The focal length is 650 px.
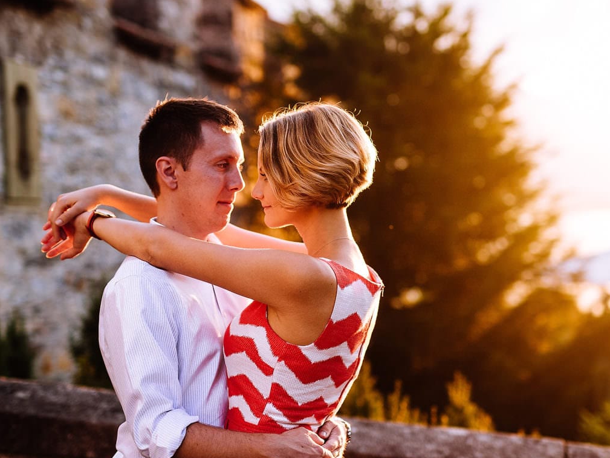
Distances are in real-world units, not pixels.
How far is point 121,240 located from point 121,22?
7058 millimetres

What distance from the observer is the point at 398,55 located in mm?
11588

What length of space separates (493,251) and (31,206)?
7.35 m

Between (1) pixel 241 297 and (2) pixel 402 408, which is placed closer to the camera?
(1) pixel 241 297

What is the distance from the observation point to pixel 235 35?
10.7 meters

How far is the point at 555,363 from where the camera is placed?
9134 millimetres

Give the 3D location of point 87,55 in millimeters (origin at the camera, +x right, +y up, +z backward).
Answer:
(-2485, 1993, -7667)

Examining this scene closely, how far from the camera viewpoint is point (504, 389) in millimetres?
9374

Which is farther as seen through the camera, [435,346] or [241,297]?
[435,346]

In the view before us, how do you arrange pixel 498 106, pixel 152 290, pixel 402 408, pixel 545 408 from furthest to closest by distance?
1. pixel 498 106
2. pixel 545 408
3. pixel 402 408
4. pixel 152 290

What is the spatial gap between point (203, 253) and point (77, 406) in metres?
1.48

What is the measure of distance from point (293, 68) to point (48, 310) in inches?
274

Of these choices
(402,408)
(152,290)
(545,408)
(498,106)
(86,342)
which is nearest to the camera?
(152,290)

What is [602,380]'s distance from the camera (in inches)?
313

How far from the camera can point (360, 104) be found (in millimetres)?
11149

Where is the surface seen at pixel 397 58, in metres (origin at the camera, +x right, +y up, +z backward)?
(1.66, 3.04, -11.56)

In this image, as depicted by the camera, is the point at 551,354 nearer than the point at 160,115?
No

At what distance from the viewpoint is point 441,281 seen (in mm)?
10720

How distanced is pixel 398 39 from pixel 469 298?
4.89 meters

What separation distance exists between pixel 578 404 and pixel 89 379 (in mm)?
6218

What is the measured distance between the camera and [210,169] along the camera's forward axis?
1.96 m

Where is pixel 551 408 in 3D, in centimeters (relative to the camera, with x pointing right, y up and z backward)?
(335, -244, -859)

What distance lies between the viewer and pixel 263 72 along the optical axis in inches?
456
